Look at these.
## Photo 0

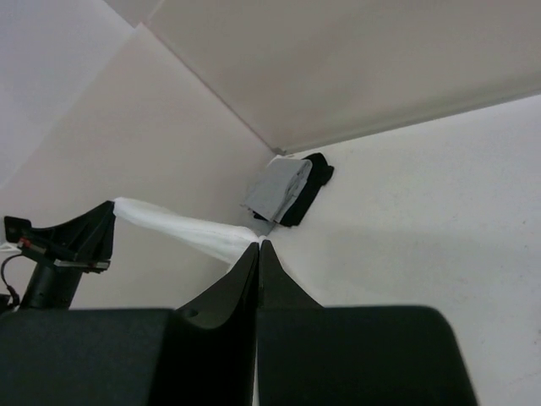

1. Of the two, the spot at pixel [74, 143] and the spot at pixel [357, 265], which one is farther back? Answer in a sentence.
Between the spot at pixel [74, 143] and the spot at pixel [357, 265], the more distant from the lens is the spot at pixel [74, 143].
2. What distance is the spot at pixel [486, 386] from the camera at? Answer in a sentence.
The camera sees the spot at pixel [486, 386] at a depth of 41.7 centimetres.
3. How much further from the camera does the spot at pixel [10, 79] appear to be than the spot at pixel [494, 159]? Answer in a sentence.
The depth of the spot at pixel [10, 79] exceeds that of the spot at pixel [494, 159] by 12.9 centimetres.
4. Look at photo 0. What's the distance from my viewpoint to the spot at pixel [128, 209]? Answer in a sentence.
The estimated depth of the spot at pixel [128, 209] from the camera is 40.5 centimetres.
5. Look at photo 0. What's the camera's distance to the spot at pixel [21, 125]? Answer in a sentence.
Seen from the camera, the spot at pixel [21, 125] lies at a depth of 71.6 centimetres.
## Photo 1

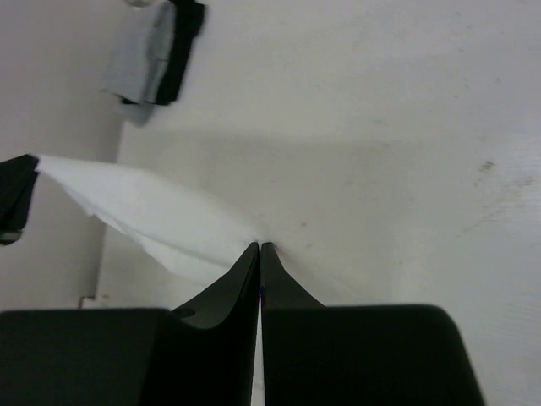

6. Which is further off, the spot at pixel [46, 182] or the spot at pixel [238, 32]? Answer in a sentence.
Between the spot at pixel [46, 182] and the spot at pixel [238, 32], the more distant from the lens is the spot at pixel [46, 182].
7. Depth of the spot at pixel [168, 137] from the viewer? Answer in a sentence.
Relative to the camera, the spot at pixel [168, 137] sits at a depth of 62.8 centimetres.
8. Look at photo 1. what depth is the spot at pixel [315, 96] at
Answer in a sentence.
The distance between the lens and the spot at pixel [315, 96] is 42.3 centimetres.
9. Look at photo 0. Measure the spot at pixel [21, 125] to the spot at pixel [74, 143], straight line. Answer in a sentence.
The distance separating the spot at pixel [21, 125] and the spot at pixel [74, 143] is roughly 10.5 centimetres.
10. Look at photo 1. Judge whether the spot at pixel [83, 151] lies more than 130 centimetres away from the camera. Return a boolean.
false
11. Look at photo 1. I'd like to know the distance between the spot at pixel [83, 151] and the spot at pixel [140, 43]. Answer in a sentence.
distance from the spot at pixel [83, 151] to the spot at pixel [140, 43] is roughly 30.4 centimetres
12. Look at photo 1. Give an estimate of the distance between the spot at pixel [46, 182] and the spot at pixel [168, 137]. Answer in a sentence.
The spot at pixel [46, 182] and the spot at pixel [168, 137] are 31.1 centimetres apart.
